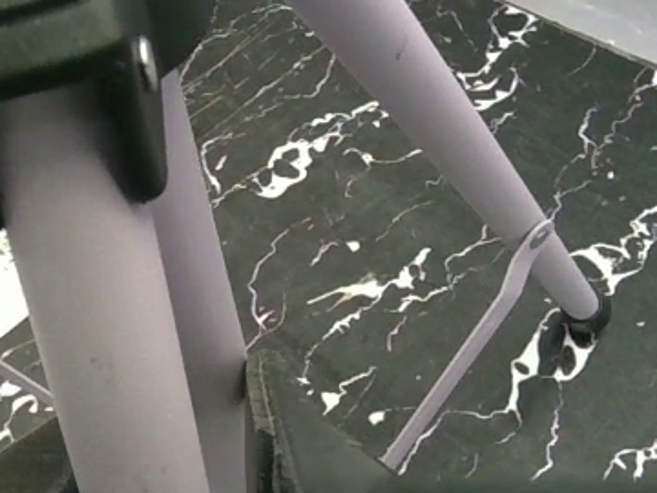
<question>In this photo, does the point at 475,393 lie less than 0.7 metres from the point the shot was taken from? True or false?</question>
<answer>true</answer>
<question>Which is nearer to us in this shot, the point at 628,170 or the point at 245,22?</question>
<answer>the point at 628,170</answer>
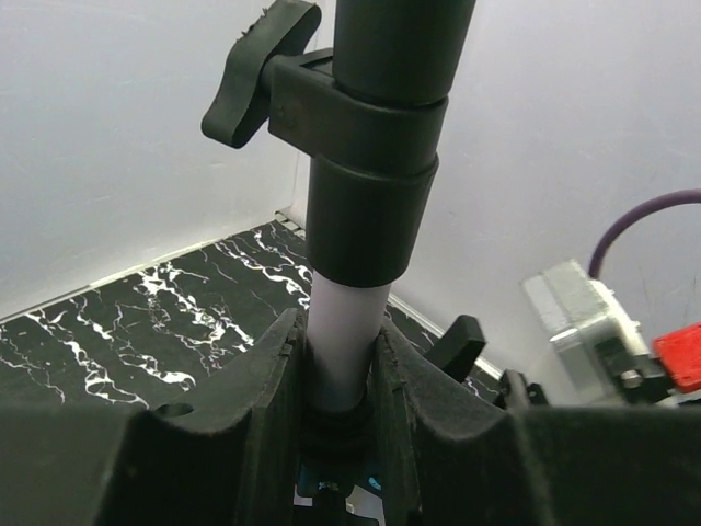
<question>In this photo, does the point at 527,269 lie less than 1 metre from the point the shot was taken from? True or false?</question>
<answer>true</answer>
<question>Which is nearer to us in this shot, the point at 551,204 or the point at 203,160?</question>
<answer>the point at 551,204</answer>
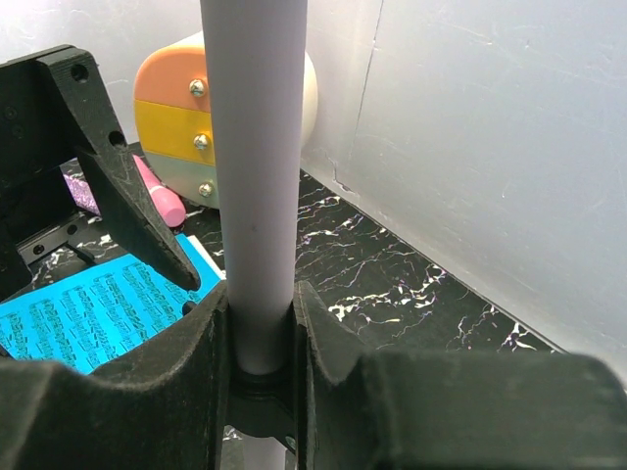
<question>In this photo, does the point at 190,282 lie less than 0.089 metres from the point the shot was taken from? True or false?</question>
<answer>false</answer>
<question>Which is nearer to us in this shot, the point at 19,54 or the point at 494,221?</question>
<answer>the point at 494,221</answer>
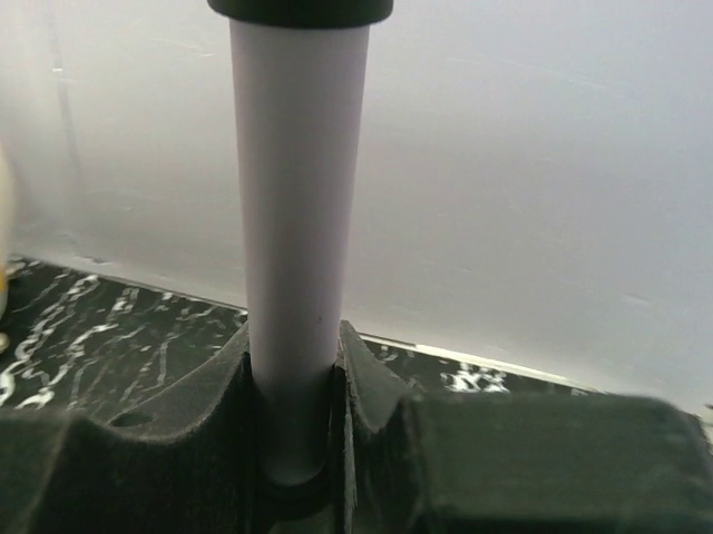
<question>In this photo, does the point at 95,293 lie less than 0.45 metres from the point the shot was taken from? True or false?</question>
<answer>false</answer>
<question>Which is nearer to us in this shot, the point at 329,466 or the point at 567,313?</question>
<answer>the point at 329,466</answer>
